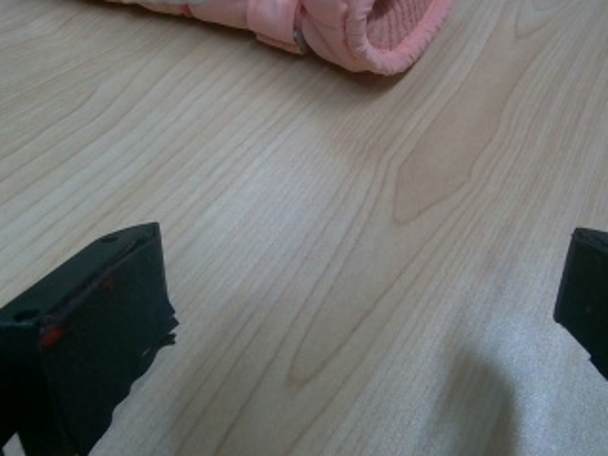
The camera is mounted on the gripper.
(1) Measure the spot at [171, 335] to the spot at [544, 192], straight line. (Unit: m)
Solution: 0.127 m.
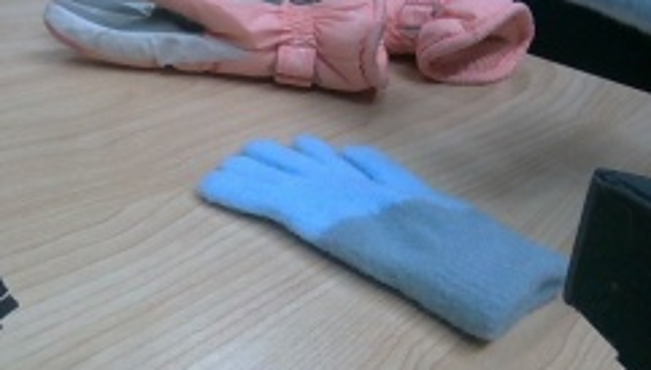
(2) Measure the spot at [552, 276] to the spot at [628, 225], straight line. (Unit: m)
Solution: 0.132 m.
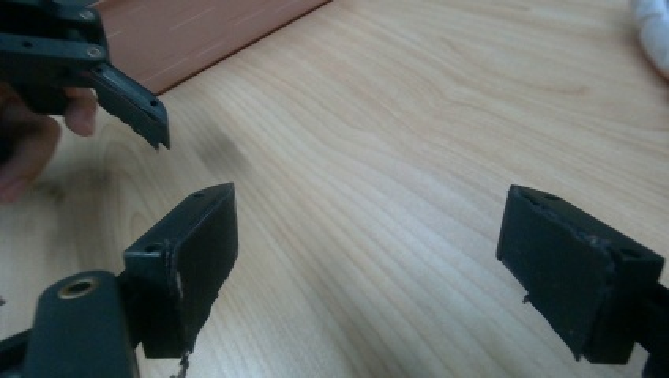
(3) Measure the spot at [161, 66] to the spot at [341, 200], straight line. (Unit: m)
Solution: 0.197 m.
